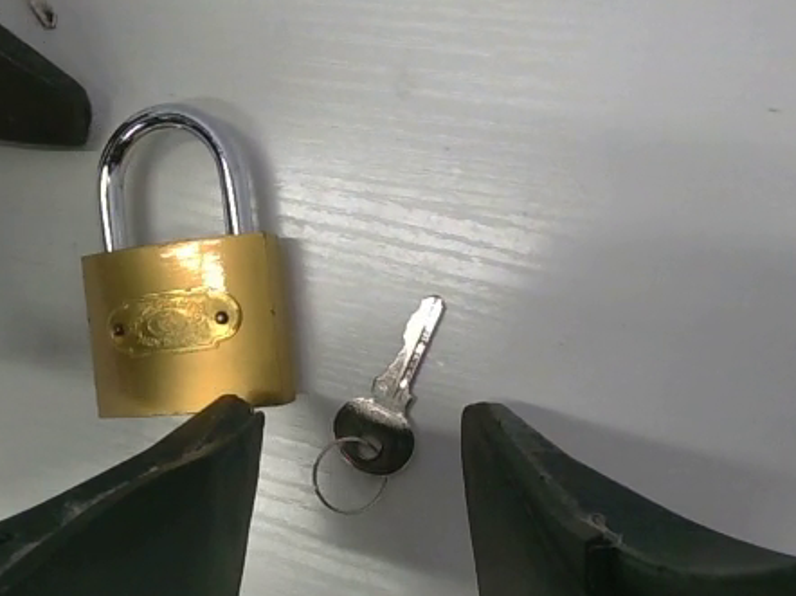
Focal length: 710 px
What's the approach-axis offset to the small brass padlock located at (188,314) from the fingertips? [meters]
0.023 m
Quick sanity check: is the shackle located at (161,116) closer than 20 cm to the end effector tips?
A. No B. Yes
B. Yes
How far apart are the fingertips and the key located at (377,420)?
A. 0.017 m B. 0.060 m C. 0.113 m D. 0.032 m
A. 0.017 m
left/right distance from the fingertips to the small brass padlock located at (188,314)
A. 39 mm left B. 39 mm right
A. 39 mm left
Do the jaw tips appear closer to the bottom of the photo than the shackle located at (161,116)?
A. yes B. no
A. yes
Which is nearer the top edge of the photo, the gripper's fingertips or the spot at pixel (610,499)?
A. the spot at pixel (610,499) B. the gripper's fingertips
B. the gripper's fingertips
